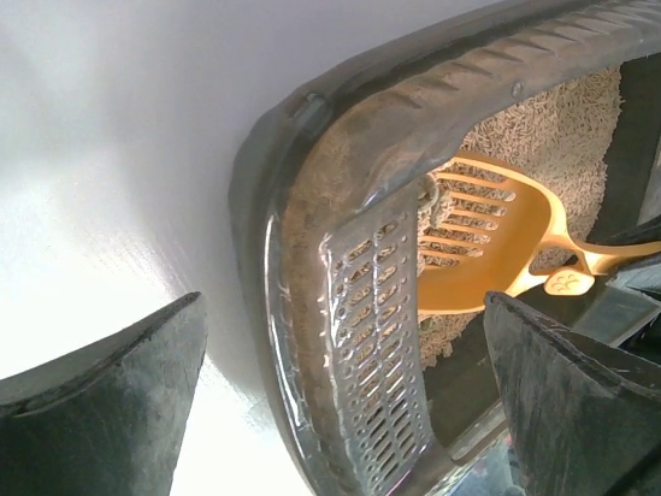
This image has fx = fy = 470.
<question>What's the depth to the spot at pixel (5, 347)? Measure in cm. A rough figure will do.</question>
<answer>18 cm</answer>
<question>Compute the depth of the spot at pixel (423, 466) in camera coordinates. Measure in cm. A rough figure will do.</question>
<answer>27 cm</answer>
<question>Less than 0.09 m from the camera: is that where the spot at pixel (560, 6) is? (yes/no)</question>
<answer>no</answer>
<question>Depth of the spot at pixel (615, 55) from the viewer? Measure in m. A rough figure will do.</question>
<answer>0.21 m</answer>
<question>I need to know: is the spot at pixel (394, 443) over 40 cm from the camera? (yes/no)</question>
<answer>no</answer>
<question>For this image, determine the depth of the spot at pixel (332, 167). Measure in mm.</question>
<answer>159 mm</answer>
